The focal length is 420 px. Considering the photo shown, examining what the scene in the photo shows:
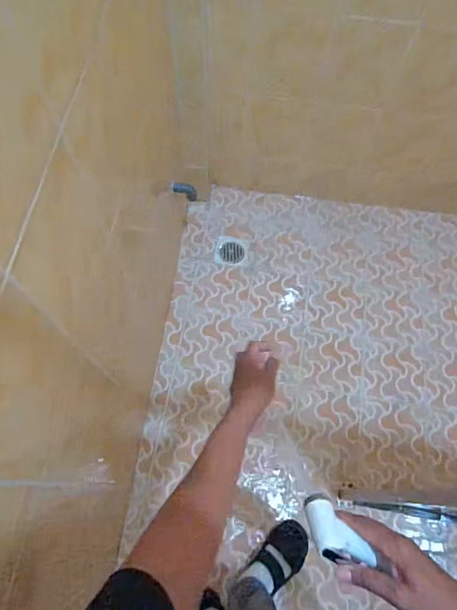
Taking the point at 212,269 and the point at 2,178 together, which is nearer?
the point at 2,178

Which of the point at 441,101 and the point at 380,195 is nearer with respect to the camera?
the point at 441,101

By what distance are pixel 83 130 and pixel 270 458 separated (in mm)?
995

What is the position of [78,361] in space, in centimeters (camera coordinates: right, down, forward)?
(-23.7, 9.0, 67.2)

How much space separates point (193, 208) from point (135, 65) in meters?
0.52

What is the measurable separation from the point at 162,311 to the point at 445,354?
927 mm

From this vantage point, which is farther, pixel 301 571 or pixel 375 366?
pixel 375 366

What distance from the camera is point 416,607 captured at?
38.4cm

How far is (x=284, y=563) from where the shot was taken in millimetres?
1106

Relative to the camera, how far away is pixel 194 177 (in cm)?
138.0

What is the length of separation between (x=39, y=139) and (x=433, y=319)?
1306 mm

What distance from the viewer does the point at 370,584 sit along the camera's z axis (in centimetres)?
41.3

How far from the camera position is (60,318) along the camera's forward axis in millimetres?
585

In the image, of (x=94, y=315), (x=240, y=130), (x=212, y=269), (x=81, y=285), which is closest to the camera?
(x=81, y=285)

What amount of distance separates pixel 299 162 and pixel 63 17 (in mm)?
1039

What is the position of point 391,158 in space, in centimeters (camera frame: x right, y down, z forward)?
(52.9, -47.5, 138.0)

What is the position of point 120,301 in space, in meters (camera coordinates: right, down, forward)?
(-0.215, -0.007, 0.842)

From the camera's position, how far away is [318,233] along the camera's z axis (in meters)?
1.52

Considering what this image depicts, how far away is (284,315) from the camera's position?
4.585 ft

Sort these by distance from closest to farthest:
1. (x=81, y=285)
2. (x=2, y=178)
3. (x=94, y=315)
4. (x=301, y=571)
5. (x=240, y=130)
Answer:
(x=2, y=178), (x=81, y=285), (x=94, y=315), (x=301, y=571), (x=240, y=130)

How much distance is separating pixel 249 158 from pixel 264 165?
0.193ft

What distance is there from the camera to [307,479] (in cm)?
119.7

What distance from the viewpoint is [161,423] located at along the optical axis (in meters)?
1.26
